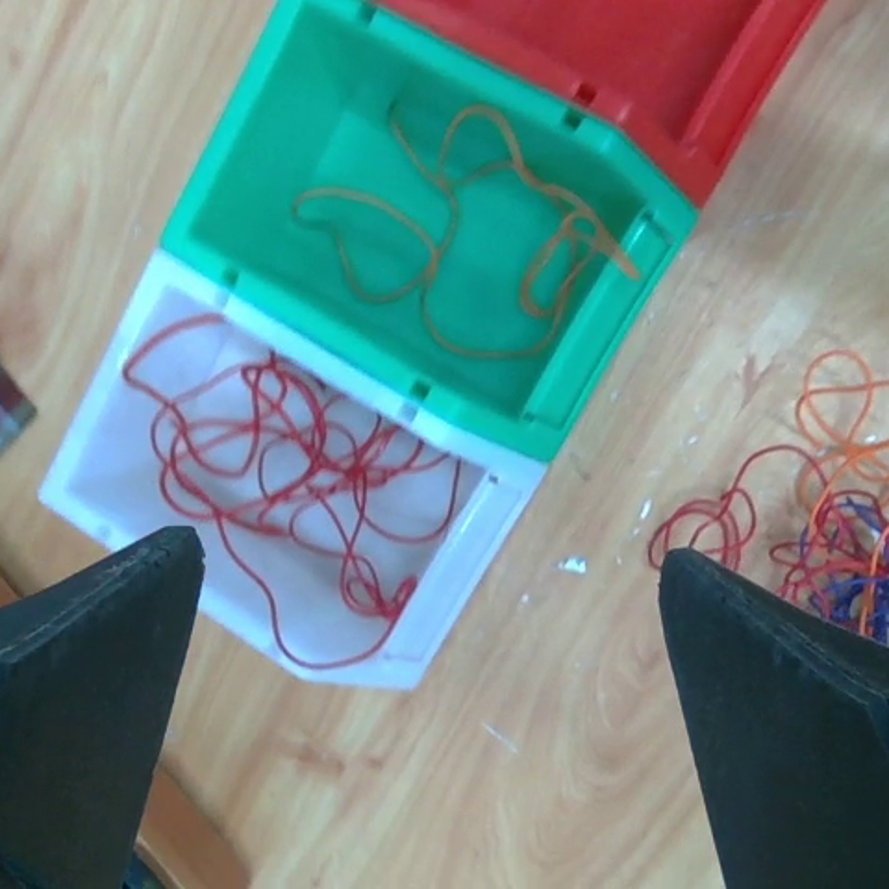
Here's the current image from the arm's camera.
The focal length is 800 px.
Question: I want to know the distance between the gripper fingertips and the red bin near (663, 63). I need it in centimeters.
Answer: 29.4 centimeters

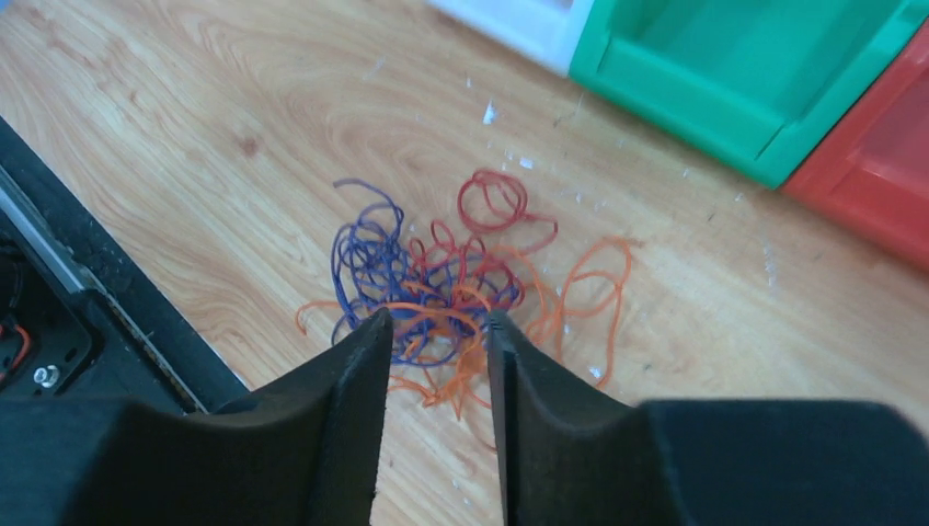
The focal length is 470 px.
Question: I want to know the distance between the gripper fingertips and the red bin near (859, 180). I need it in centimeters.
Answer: 19.0 centimeters

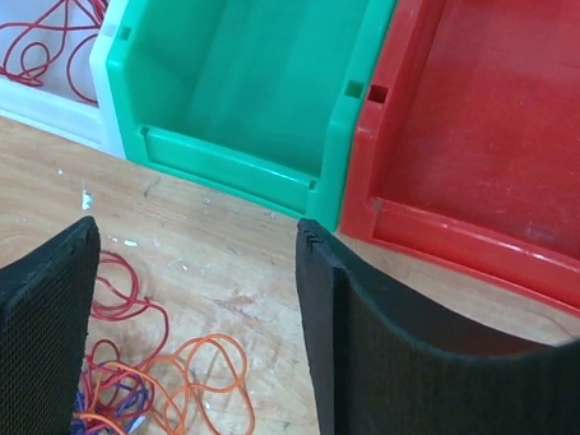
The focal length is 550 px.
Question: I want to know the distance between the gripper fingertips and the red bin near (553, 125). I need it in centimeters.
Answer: 20.4 centimeters

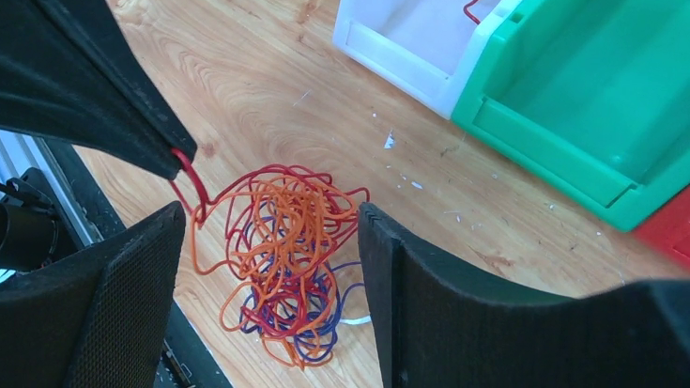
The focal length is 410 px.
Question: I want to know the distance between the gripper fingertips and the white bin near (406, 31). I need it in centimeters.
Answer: 26.6 centimeters

